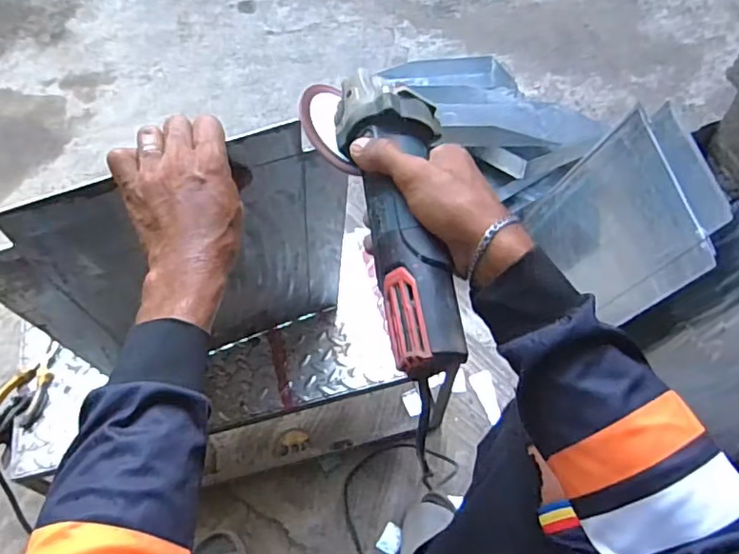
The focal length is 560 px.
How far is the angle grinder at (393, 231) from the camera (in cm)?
42.3
